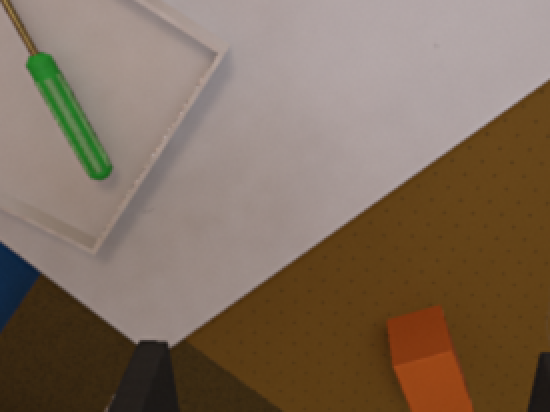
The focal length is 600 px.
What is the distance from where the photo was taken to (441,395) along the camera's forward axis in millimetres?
309

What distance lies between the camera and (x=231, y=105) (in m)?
0.270

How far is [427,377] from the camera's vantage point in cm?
30.3

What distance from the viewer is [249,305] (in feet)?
1.089

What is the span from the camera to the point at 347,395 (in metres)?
0.362

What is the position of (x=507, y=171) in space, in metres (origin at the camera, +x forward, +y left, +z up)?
(0.280, -0.112, 0.017)

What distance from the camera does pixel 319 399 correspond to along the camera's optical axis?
0.365 m

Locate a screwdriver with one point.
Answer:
(57, 95)

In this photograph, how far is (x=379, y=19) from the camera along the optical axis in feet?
0.802

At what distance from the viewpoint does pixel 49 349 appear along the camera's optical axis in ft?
5.249

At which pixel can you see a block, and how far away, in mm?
[431, 373], 302 mm
